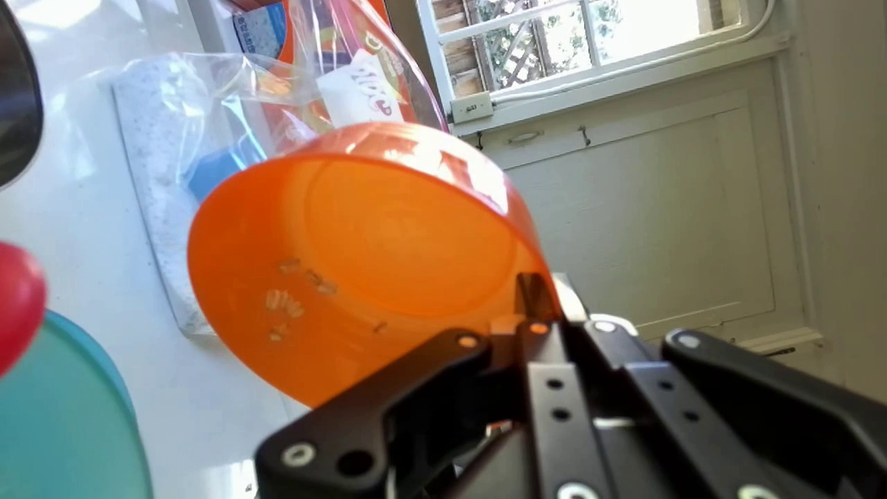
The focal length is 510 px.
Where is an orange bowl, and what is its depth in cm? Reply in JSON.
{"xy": [364, 243], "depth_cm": 19.1}
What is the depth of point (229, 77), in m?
0.369
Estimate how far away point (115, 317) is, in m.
0.293
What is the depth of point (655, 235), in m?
1.521
